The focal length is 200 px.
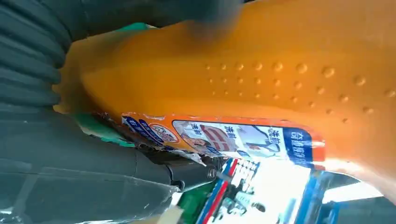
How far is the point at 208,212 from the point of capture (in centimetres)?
249.5

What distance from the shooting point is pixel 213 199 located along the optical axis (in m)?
2.53

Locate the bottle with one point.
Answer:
(257, 70)
